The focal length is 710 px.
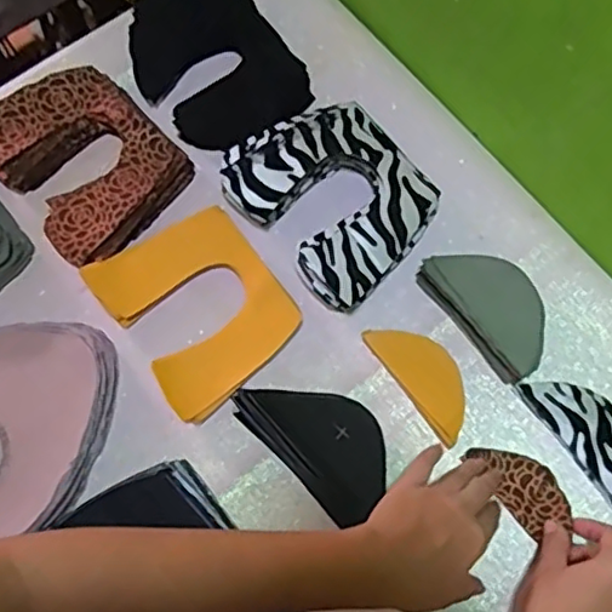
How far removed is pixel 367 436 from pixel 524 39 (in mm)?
315

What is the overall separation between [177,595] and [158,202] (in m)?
0.36

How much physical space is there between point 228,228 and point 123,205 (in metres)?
0.09

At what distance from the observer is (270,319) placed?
576 mm

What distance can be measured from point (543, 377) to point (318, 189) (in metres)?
0.25

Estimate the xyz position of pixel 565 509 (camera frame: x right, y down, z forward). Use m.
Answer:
(0.197, 0.156, 0.525)

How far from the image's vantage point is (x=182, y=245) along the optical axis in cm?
61.1

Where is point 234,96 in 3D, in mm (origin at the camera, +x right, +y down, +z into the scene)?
(-64, -186, 669)

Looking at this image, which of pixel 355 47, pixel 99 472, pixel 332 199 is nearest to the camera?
pixel 99 472

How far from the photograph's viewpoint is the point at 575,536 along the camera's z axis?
1.697 ft

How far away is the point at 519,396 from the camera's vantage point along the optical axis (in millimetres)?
564

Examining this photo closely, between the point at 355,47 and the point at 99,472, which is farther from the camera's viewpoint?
the point at 355,47

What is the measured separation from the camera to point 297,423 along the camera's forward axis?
0.53 metres

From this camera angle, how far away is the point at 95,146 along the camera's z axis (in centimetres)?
67.4

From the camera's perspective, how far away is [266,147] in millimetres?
607

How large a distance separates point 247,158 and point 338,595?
35.9 centimetres

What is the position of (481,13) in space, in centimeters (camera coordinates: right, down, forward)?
(13.5, -22.0, 56.8)

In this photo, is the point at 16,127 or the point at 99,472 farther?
the point at 16,127

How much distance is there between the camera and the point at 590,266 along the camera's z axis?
619 mm

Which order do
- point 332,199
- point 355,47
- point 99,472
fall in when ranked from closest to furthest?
point 99,472, point 332,199, point 355,47

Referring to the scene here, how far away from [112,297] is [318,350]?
0.575 ft

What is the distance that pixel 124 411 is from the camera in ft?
1.87
